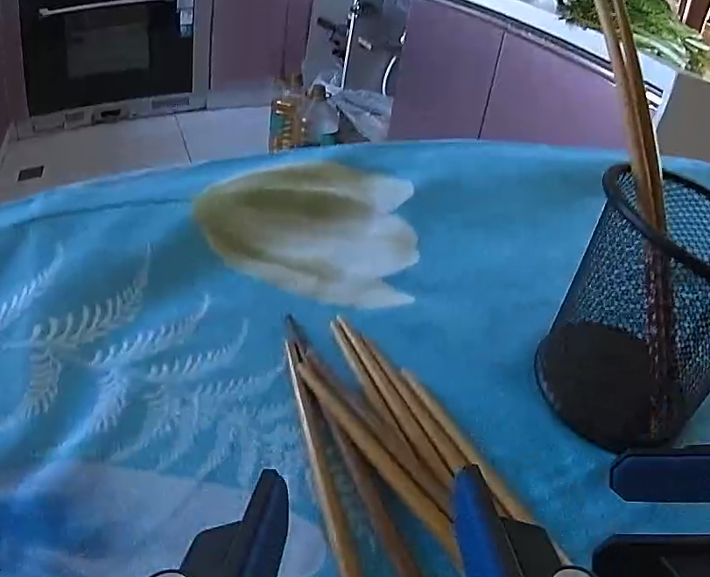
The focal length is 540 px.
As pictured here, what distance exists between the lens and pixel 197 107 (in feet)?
7.409

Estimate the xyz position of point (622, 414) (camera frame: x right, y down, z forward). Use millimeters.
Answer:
(111, 50, 200)

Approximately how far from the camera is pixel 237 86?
228.0 centimetres

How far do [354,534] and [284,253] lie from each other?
0.153 meters

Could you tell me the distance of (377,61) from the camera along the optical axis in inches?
64.63

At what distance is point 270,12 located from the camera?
6.909ft

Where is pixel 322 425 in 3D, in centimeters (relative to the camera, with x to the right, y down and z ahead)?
(-1.2, 5.1, 19.7)

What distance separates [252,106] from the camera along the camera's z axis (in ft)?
7.735

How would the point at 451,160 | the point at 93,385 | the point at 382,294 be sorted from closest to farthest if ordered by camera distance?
the point at 93,385 < the point at 382,294 < the point at 451,160

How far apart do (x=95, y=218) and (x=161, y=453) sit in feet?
0.466

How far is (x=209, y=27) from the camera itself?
2.042m

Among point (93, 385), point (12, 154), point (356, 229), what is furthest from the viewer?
point (12, 154)

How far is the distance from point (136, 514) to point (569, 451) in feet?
0.548

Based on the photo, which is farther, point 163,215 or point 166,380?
point 163,215

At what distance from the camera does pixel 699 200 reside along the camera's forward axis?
20.9cm

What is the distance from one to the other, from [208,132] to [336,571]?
2143mm

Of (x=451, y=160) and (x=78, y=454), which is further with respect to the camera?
(x=451, y=160)

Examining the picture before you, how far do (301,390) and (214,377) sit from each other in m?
0.035

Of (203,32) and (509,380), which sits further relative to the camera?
(203,32)

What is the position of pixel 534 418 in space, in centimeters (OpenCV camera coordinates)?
(7.5, 5.4, 21.3)

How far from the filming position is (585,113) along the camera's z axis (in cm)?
83.5

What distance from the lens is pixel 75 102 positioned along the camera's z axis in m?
1.997

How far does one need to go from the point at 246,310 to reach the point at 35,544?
0.447 ft
